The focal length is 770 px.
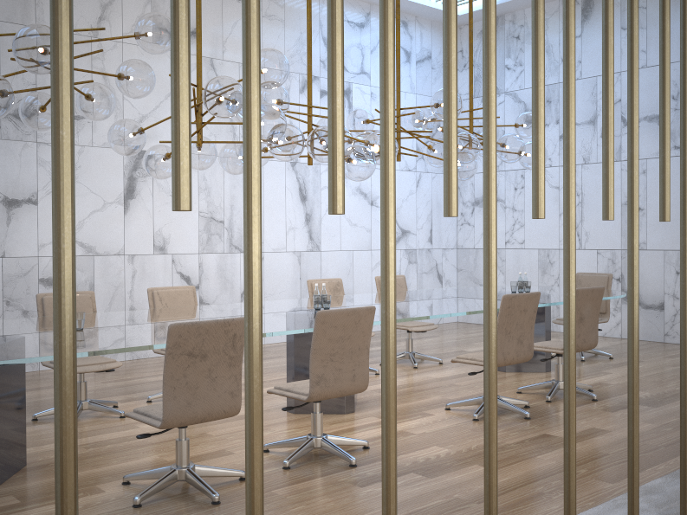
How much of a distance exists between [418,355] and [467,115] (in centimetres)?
547

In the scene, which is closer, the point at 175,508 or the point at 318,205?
the point at 175,508

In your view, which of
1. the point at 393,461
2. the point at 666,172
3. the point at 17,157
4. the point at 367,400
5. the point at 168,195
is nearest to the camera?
the point at 393,461

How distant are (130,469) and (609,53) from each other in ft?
13.6

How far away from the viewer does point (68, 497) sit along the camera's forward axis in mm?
811

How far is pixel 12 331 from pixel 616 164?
8526mm

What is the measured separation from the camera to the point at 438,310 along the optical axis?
6.34 m

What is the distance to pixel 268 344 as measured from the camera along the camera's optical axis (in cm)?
1048

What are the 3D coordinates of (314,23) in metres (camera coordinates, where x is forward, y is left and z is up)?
(10.91, 0.42, 3.33)

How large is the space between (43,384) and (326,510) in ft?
15.1

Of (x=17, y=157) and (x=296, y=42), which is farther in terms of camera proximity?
(x=296, y=42)

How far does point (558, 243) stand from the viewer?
1154 centimetres

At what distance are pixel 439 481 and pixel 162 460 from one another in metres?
1.80

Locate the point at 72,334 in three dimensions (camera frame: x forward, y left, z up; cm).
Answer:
(81, 28, -8)

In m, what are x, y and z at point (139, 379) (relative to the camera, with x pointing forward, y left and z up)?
(7.89, 2.09, -1.25)

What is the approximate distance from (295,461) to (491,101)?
404cm

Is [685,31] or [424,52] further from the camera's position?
[424,52]

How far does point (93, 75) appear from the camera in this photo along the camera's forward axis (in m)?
8.80

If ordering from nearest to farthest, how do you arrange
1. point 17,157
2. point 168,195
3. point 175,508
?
point 175,508
point 17,157
point 168,195

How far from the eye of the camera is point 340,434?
564cm

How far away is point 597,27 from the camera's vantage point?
11.0 metres

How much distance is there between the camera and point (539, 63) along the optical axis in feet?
4.47

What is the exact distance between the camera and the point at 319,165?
36.1 feet
